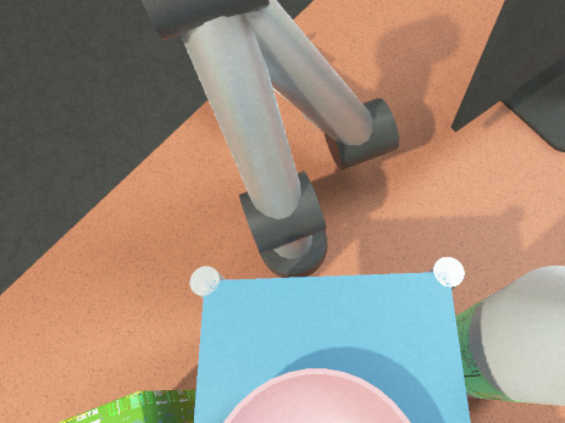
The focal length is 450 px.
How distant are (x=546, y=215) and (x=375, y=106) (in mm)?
268

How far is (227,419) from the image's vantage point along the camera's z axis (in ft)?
0.86

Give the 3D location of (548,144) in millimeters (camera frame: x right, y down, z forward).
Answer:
(358, -90, 568)

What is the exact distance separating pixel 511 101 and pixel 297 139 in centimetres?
30.4

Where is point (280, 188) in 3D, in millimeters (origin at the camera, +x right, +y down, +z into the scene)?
(-1, -20, 388)

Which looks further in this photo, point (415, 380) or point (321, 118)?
point (321, 118)

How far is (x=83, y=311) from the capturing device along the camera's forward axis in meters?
0.57

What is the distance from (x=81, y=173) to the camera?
1637 mm

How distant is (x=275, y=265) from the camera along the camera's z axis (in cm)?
52.2

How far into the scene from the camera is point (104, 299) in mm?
570

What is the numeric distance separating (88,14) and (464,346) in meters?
2.06

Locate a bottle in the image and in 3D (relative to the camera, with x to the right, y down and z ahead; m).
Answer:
(561,338), at (0.158, 0.072, 0.243)

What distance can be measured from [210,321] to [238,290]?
0.03 m

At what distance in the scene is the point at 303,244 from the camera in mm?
490

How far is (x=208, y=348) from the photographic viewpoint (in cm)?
30.5

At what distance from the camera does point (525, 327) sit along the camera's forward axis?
0.872ft
